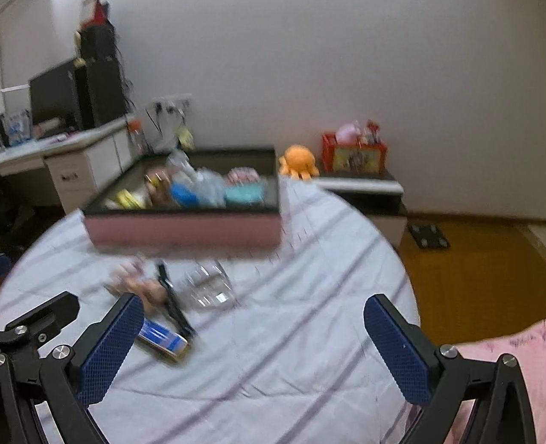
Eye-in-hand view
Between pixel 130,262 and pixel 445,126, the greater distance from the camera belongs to pixel 445,126.
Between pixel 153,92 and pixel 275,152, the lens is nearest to pixel 275,152.
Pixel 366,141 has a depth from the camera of 1.33 m.
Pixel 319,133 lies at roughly 1.41 m from the camera.
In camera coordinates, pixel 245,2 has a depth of 1.01 m.
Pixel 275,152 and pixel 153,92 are 1.21 m apart.
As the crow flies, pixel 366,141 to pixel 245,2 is 0.99 m.
